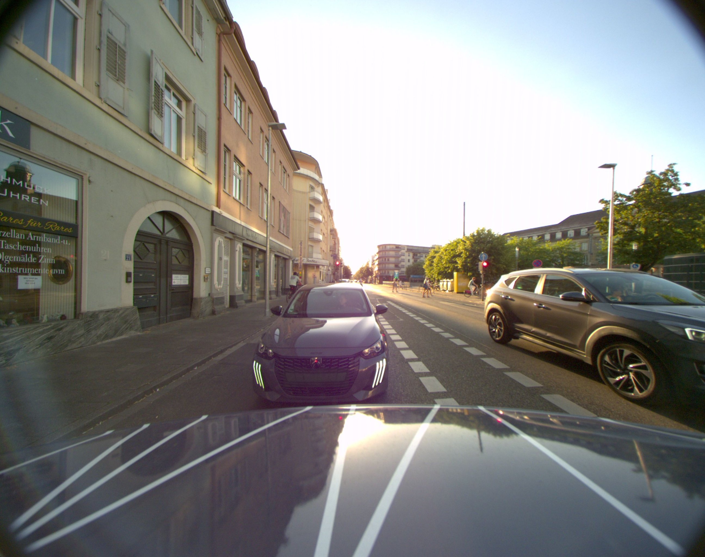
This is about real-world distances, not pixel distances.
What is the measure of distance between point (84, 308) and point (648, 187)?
2557cm

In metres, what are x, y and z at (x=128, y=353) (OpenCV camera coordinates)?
(-4.53, 1.45, 4.98)

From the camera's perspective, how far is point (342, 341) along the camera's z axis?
121 inches

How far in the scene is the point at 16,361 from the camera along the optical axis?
3771 mm

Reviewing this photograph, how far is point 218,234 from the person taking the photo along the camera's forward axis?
368 inches

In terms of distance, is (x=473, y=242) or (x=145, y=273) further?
(x=473, y=242)

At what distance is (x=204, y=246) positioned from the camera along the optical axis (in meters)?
8.68

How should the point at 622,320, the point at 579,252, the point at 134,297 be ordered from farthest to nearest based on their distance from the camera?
the point at 579,252
the point at 134,297
the point at 622,320

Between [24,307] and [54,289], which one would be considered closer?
[54,289]

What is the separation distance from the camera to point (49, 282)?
13.9 ft

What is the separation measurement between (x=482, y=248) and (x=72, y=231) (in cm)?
3105

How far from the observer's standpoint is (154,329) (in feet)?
22.4

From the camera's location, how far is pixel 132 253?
615 centimetres

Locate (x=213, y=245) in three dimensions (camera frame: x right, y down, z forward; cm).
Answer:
(-514, -131, 909)

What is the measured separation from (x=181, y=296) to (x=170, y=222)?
2.32 metres

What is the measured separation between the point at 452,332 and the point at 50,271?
8926 millimetres

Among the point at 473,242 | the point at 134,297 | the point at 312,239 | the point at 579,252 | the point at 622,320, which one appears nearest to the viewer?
the point at 622,320

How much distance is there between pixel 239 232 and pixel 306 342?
31.8 feet

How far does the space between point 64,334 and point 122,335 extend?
1195 mm

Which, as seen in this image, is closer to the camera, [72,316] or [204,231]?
[72,316]

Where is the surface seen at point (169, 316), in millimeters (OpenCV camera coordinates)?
(-5552, 1071, 7432)

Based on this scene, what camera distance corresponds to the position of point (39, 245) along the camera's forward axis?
4.59 meters

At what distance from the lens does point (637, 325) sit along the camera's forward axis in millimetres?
2898
